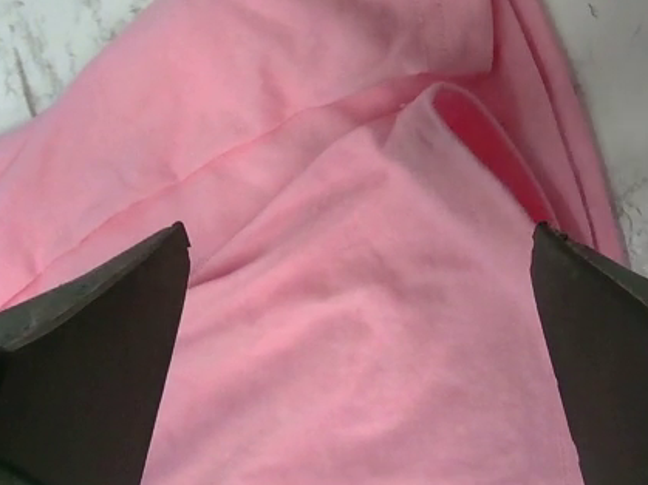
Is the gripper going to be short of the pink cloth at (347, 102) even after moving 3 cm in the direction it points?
Yes
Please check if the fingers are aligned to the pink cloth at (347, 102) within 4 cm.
Yes
